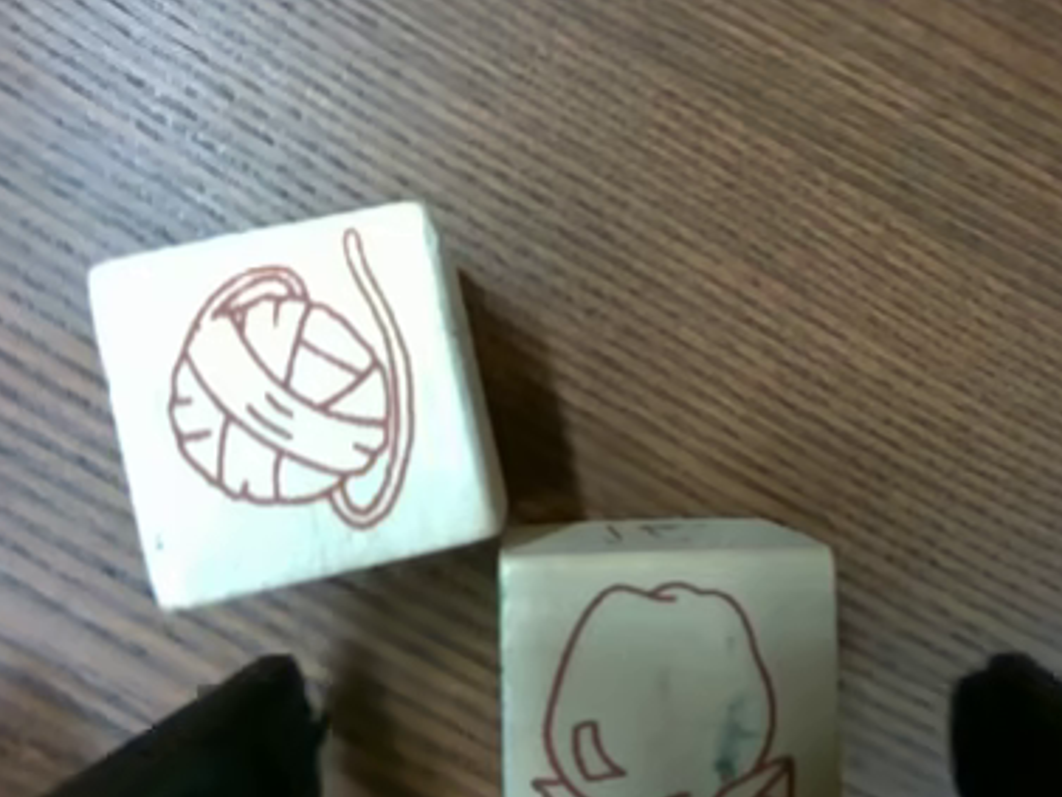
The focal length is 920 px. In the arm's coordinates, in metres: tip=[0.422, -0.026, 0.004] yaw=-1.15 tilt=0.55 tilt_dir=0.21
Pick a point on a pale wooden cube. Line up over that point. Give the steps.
Pale wooden cube: at (669, 615)
Where the gripper would land: (639, 705)
Gap right in the image ~ 0.001 m
Gap up in the image ~ 0.012 m
Image right, in the arm's axes = (cos(yaw), sin(yaw)) = (cos(-1.15), sin(-1.15)) = (0.408, -0.913)
Image up, in the arm's axes = (-sin(yaw), cos(yaw)) = (0.913, 0.408)
Move = gap right * image right + gap up * image up = 0.001 * (0.408, -0.913) + 0.012 * (0.913, 0.408) = (0.011, 0.004) m
Target = tip + move = (0.422, -0.026) + (0.011, 0.004) = (0.433, -0.022) m
Length of the move = sqrt(0.011**2 + 0.004**2) = 0.012 m
Lined up before moving (within 0.02 m)? 0.012 < 0.02, so yes
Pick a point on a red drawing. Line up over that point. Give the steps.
Red drawing: at (294, 398)
Where the gripper would land: (639, 705)
Gap right in the image ~ -0.031 m
Gap up in the image ~ 0.030 m
Image right, in the arm's axes = (cos(yaw), sin(yaw)) = (cos(-1.15), sin(-1.15)) = (0.408, -0.913)
Image up, in the arm's axes = (-sin(yaw), cos(yaw)) = (0.913, 0.408)
Move = gap right * image right + gap up * image up = -0.031 * (0.408, -0.913) + 0.030 * (0.913, 0.408) = (0.015, 0.041) m
Target = tip + move = (0.422, -0.026) + (0.015, 0.041) = (0.437, 0.015) m
Length of the move = sqrt(0.015**2 + 0.041**2) = 0.044 m
Lined up before moving (within 0.02 m)? 0.044 >= 0.02, so no
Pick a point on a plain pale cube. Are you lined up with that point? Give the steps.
Plain pale cube: at (283, 333)
Where the gripper would land: (639, 705)
Gap right in the image ~ -0.032 m
Gap up in the image ~ 0.035 m
Image right, in the arm's axes = (cos(yaw), sin(yaw)) = (cos(-1.15), sin(-1.15)) = (0.408, -0.913)
Image up, in the arm's axes = (-sin(yaw), cos(yaw)) = (0.913, 0.408)
Move = gap right * image right + gap up * image up = -0.032 * (0.408, -0.913) + 0.035 * (0.913, 0.408) = (0.019, 0.043) m
Target = tip + move = (0.422, -0.026) + (0.019, 0.043) = (0.441, 0.017) m
Length of the move = sqrt(0.019**2 + 0.043**2) = 0.047 m
Lined up (within 0.02 m)? 0.047 >= 0.02, so no
